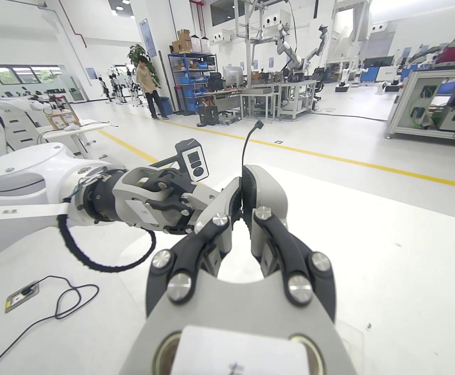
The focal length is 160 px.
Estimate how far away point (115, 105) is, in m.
5.626
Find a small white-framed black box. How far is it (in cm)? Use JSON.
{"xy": [192, 159], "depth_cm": 24.9}
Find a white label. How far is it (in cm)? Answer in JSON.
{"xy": [235, 351], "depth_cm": 4.3}
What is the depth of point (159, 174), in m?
0.154
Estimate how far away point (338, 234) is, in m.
0.389
